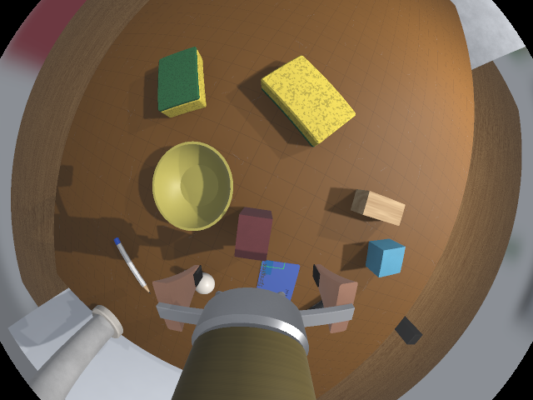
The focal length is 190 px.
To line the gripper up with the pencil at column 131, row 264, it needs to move 8 inches left.
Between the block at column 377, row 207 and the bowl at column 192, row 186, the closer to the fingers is the bowl.
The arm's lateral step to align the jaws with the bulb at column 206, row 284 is 3 inches left.
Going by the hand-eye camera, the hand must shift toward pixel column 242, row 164 up.
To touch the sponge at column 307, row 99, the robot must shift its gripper 2 inches right, 7 inches up and 2 inches forward.
